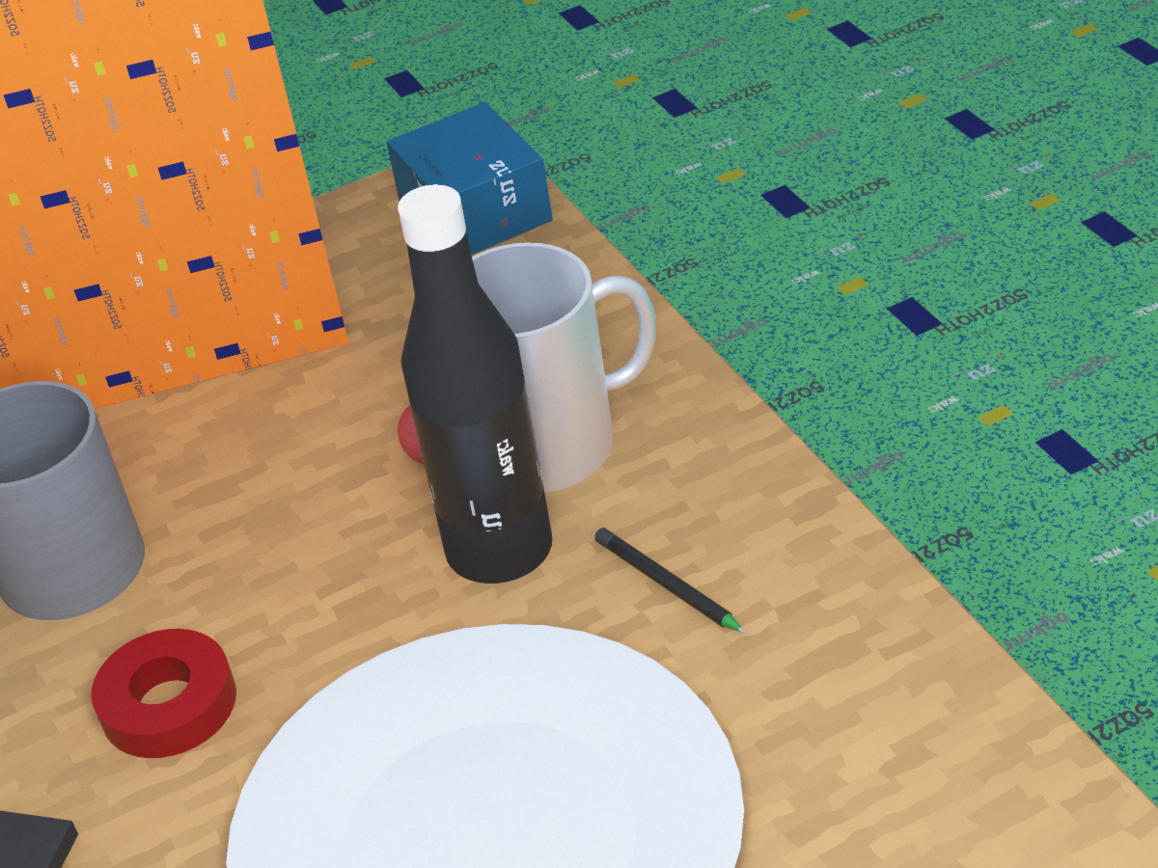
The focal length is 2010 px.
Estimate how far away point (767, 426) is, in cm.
115.3
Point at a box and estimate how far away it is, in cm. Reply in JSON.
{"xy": [477, 172], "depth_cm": 128.6}
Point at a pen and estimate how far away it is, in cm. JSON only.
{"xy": [667, 580], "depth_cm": 106.1}
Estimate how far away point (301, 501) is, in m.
1.152
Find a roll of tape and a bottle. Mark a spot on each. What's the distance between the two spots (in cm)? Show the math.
Roll of tape: at (173, 716), depth ≈ 101.7 cm
Bottle: at (469, 402), depth ≈ 99.9 cm
Gap in the image plane ≈ 21.8 cm
Depth gap = 101.7 - 99.9 = 1.8 cm
Total distance = sqrt(gap in the image plane^2 + depth gap^2) = sqrt(21.8^2 + 1.8^2) = 21.9 cm
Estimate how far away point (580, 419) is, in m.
1.110
